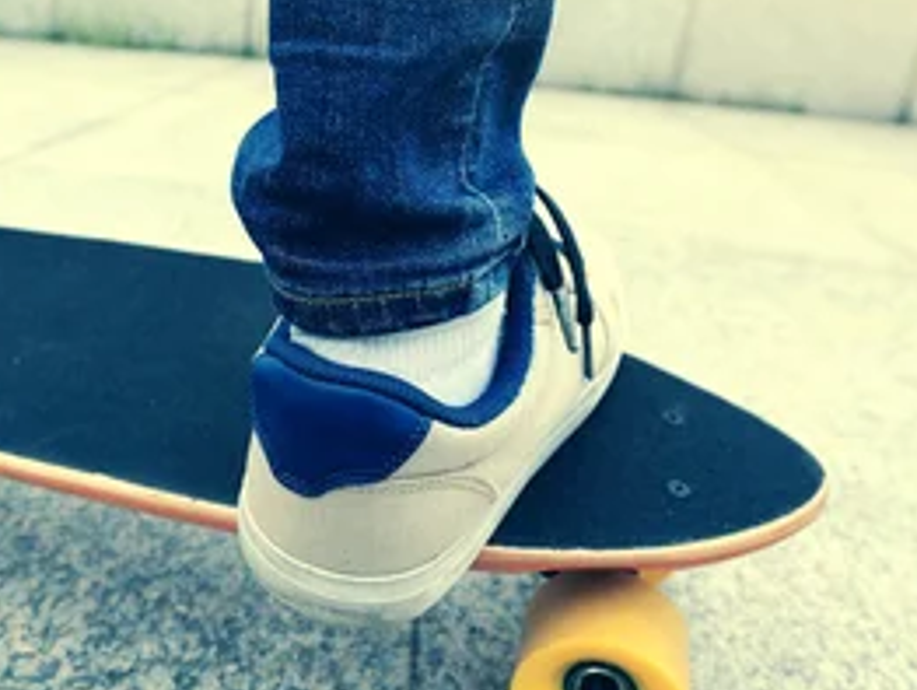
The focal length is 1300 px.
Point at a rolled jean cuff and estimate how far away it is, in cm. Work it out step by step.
Position in the image: (390, 302)
Edge pixels: (281, 313), (505, 288)
Apparent size = sqrt((505 - 281)^2 + (313 - 288)^2) = 225 px
True size ≈ 8.2 cm
Distance from the camera = focal length * true size / apparent size = 1300 * 8.2 / 225 = 47.4 cm
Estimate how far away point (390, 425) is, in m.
0.471
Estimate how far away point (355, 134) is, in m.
0.437
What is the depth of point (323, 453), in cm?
47.8
